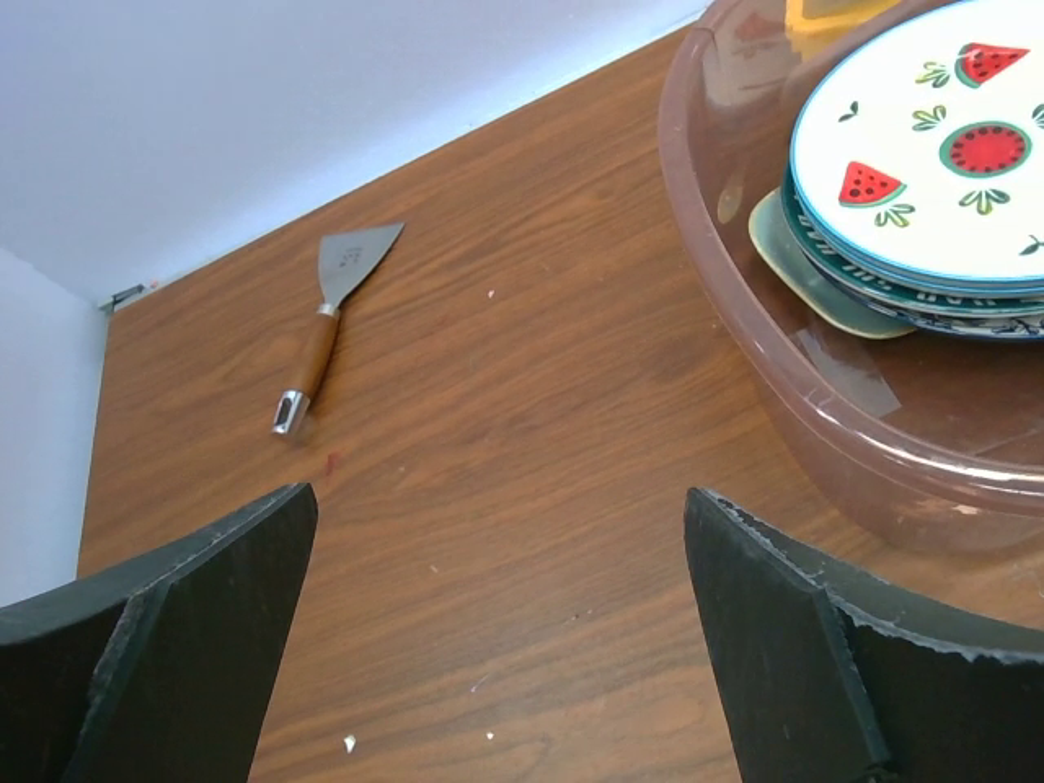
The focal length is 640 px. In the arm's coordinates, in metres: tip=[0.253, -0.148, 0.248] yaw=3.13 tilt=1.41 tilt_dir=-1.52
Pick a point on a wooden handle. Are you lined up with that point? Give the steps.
Wooden handle: at (314, 359)
Where the gripper would land, going straight down: (658, 662)
Offset right in the image ≈ -0.244 m
Offset up in the image ≈ 0.233 m
Image right, in the arm's axes = (cos(yaw), sin(yaw)) = (cos(3.13), sin(3.13)) = (-1.000, 0.012)
Image up, in the arm's axes = (-sin(yaw), cos(yaw)) = (-0.012, -1.000)
Move = offset right × image right + offset up × image up = -0.244 × (-1.000, 0.012) + 0.233 × (-0.012, -1.000) = (0.241, -0.236) m
Target = tip + move = (0.253, -0.148) + (0.241, -0.236) = (0.494, -0.384) m
Length of the move = √(0.241² + (-0.236)²) = 0.337 m
Lined up (within 0.02 m)? 0.337 ≥ 0.02, so no
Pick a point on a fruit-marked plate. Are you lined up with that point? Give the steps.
Fruit-marked plate: at (919, 142)
Where the gripper would land, going straight down: (658, 662)
Offset right in the image ≈ 0.188 m
Offset up in the image ≈ 0.254 m
Image right, in the arm's axes = (cos(yaw), sin(yaw)) = (cos(3.13), sin(3.13)) = (-1.000, 0.012)
Image up, in the arm's axes = (-sin(yaw), cos(yaw)) = (-0.012, -1.000)
Move = offset right × image right + offset up × image up = 0.188 × (-1.000, 0.012) + 0.254 × (-0.012, -1.000) = (-0.191, -0.252) m
Target = tip + move = (0.253, -0.148) + (-0.191, -0.252) = (0.062, -0.400) m
Length of the move = √((-0.191)² + (-0.252)²) = 0.316 m
Lined up (within 0.02 m)? 0.316 ≥ 0.02, so no
